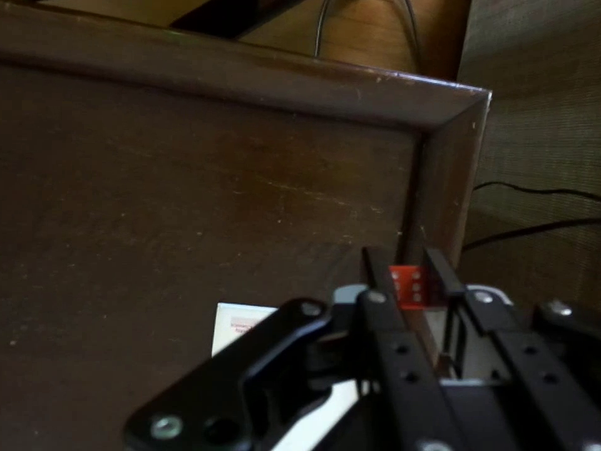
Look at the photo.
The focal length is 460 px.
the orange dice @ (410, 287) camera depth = 15.8 cm
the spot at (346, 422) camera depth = 8.5 cm
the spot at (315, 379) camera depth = 12.2 cm
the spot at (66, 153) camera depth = 29.3 cm
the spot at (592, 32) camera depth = 55.4 cm
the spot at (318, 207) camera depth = 31.8 cm
